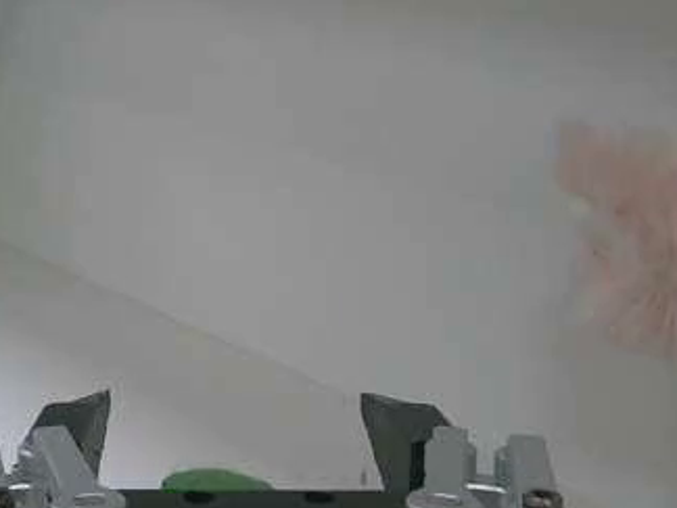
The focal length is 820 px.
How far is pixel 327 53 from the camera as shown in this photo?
1.162 ft

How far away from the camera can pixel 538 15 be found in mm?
312

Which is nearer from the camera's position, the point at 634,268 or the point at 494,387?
the point at 634,268

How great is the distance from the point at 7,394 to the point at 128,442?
0.176 feet

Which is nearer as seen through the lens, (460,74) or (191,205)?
(460,74)

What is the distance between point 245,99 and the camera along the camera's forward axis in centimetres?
37.7

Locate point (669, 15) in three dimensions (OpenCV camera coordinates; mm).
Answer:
(109, -80, 293)

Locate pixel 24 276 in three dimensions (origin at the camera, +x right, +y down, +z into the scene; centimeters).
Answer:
(-17.0, 1.3, 42.4)

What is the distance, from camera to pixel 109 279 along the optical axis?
0.433m

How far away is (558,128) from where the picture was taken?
31.5 centimetres

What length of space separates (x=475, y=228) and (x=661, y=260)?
138 millimetres

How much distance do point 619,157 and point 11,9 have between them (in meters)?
0.368

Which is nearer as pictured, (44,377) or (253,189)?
(44,377)

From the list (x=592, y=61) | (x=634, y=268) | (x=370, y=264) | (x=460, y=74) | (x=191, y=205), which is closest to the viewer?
(x=634, y=268)

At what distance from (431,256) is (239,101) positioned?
0.378 ft

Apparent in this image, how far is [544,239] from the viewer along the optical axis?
0.322 metres

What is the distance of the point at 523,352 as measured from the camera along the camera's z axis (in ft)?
1.087

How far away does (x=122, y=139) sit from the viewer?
0.416m

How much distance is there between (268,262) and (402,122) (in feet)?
0.298

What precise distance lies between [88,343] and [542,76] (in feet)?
0.723

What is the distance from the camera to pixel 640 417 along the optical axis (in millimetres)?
314

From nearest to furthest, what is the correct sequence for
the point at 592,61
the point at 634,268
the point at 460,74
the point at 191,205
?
the point at 634,268 < the point at 592,61 < the point at 460,74 < the point at 191,205

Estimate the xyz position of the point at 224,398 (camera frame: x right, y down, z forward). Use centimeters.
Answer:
(-4.8, 6.1, 34.3)
